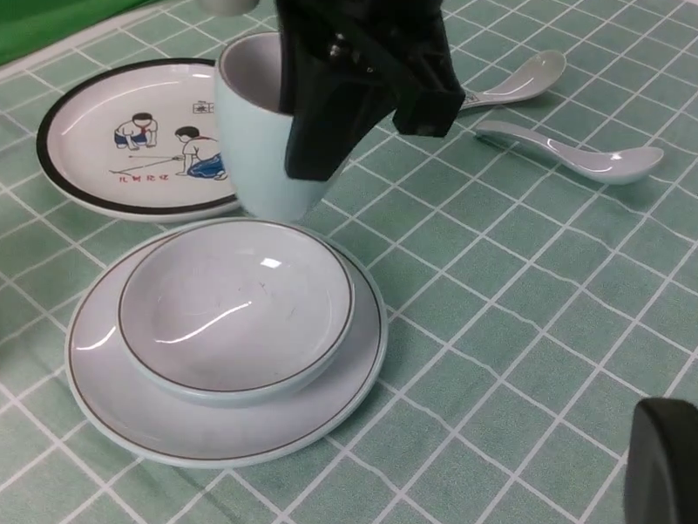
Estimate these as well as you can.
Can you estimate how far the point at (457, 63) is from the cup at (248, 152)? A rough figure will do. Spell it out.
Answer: three hundred seventy-six millimetres
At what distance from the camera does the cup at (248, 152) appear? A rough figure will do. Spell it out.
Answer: three hundred seventy-seven millimetres
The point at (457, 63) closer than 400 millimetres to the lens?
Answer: no
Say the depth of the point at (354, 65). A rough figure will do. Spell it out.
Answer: three hundred ten millimetres
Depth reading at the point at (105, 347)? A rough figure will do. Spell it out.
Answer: four hundred fifty-seven millimetres
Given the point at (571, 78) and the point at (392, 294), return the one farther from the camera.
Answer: the point at (571, 78)
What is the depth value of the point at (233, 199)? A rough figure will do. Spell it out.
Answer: five hundred thirty-seven millimetres
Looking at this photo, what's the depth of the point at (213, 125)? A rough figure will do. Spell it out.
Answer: six hundred seventeen millimetres
